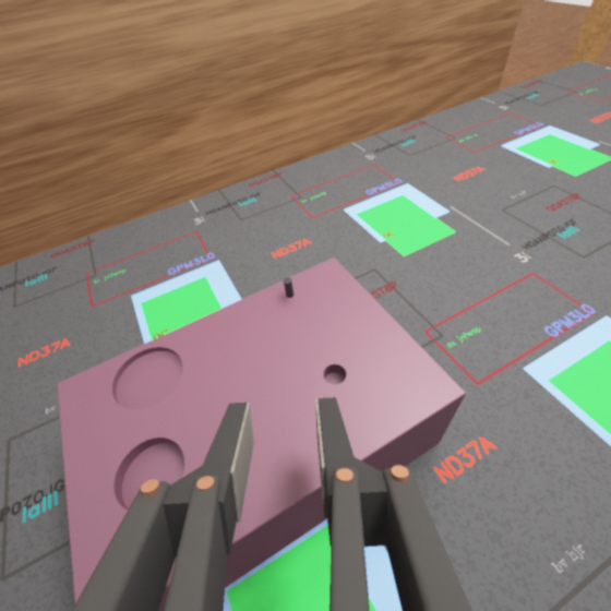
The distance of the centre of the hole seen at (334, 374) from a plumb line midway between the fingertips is 5 cm.
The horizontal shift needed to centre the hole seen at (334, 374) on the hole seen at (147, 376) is 11 cm.
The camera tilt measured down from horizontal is 49 deg.
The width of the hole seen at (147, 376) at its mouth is 4 cm.
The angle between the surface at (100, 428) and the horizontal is 0 deg.
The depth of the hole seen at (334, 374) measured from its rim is 1 cm.
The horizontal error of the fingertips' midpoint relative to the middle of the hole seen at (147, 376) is 10 cm.
